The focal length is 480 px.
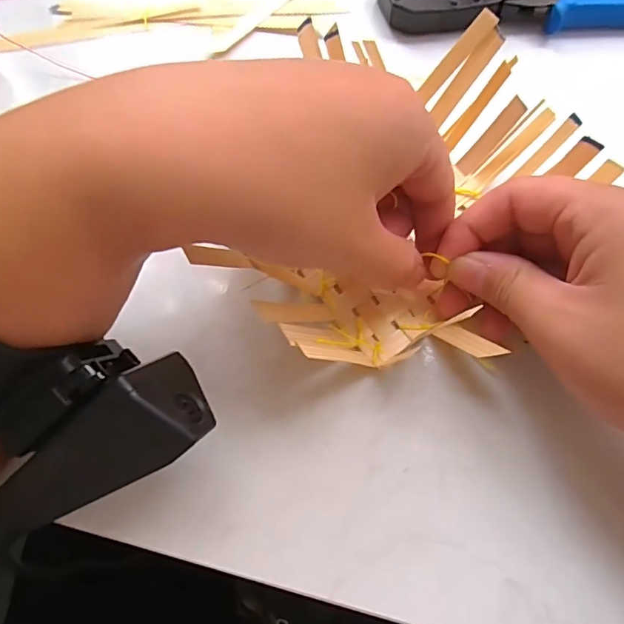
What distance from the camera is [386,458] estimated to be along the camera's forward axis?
192 millimetres

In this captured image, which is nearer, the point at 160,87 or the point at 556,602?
the point at 160,87

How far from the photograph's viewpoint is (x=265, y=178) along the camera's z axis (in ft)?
0.421

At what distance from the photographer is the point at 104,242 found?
124 mm

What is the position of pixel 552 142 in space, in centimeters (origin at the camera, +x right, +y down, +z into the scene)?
(11.1, -7.8, 21.6)

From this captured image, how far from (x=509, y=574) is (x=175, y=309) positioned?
17.1 cm

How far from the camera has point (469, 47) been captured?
0.726 ft

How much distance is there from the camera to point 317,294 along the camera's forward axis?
0.216m

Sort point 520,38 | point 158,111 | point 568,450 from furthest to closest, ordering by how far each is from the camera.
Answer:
1. point 520,38
2. point 568,450
3. point 158,111

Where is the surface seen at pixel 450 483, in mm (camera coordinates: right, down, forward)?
(55, 69, 187)

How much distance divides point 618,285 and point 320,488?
12.8 centimetres

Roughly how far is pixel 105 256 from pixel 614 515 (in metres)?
0.209

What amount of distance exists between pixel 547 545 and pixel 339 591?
3.23 inches

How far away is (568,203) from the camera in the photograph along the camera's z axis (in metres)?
0.159

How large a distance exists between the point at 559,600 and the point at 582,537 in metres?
0.026

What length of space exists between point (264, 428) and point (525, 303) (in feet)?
0.369

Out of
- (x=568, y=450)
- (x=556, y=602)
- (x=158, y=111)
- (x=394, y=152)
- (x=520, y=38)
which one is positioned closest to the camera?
(x=158, y=111)

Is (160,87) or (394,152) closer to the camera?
(160,87)

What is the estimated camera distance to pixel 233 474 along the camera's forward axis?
0.191 m

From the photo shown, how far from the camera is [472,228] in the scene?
7.30 inches

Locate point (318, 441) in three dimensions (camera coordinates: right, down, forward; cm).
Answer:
(0.3, 5.3, 19.6)

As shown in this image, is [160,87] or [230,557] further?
[230,557]

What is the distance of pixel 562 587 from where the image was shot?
17.4 cm
